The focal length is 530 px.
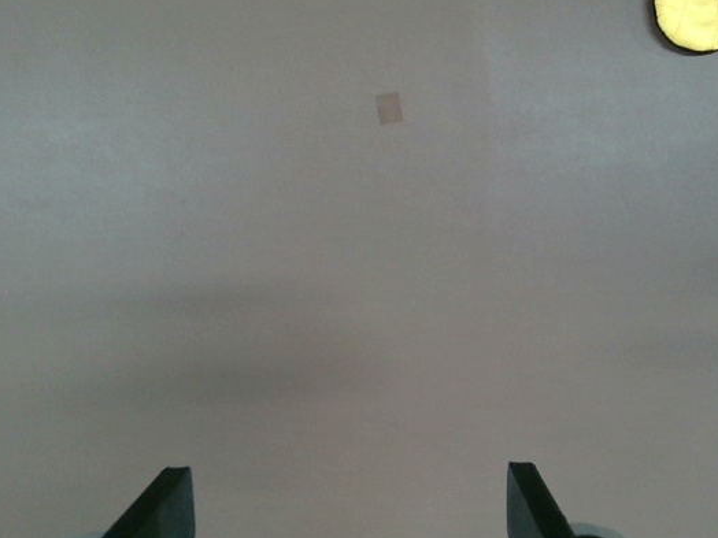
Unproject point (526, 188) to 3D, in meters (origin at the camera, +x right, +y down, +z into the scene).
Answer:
(0.169, -0.081, 0.527)

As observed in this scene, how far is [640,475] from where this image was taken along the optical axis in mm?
557

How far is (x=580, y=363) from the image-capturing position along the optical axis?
0.546 m

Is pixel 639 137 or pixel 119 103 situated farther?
pixel 119 103

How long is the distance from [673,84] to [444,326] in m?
0.328

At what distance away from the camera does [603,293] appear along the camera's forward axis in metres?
0.534

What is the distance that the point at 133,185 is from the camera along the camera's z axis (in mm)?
566

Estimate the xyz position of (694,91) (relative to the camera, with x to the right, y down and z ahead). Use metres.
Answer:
(0.327, -0.174, 0.499)

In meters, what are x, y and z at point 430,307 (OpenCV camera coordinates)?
(0.075, 0.040, 0.552)

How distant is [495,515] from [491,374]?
0.165m

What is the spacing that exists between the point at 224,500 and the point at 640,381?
478mm

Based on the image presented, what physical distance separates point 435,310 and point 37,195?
43.8 cm

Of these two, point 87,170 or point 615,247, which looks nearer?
point 615,247

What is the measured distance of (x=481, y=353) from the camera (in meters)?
0.554

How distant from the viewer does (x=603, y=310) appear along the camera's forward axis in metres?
0.536

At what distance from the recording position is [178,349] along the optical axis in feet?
1.926

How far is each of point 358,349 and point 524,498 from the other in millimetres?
443

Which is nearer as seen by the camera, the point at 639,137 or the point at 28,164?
the point at 639,137

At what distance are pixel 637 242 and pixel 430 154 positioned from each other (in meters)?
0.229

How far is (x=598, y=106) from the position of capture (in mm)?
510

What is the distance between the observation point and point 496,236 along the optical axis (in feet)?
1.759
